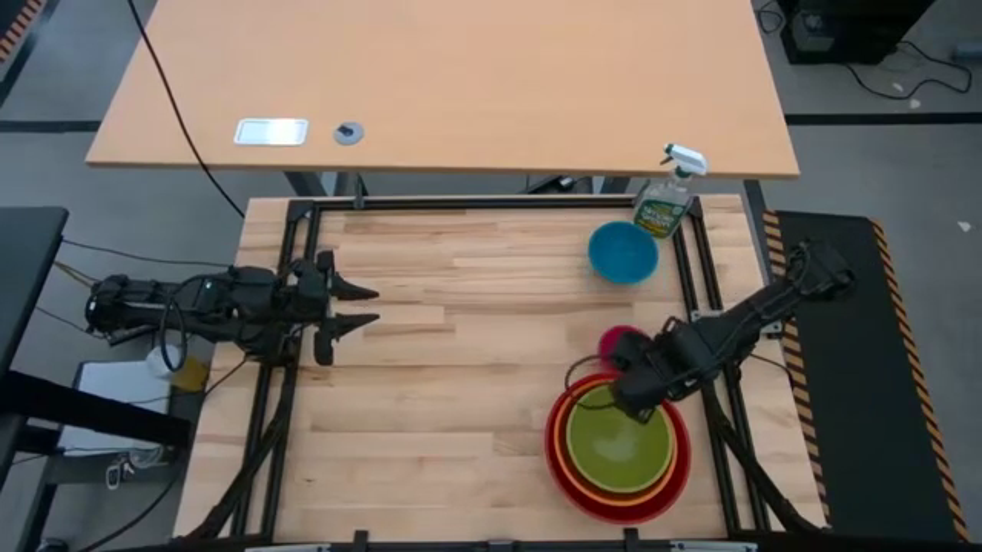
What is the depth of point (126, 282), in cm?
76.9
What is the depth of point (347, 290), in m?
0.812
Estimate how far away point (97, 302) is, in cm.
76.4
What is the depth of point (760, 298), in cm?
63.3
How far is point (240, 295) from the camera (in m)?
0.671
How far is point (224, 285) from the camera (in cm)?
67.6
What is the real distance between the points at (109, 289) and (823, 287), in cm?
103.7
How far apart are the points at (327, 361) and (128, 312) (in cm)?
38.5
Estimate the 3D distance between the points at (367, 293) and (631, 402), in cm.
45.1
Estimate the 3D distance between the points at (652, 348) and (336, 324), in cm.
46.9
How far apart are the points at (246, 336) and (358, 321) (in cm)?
25.7
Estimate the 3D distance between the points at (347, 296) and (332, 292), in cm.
2.7
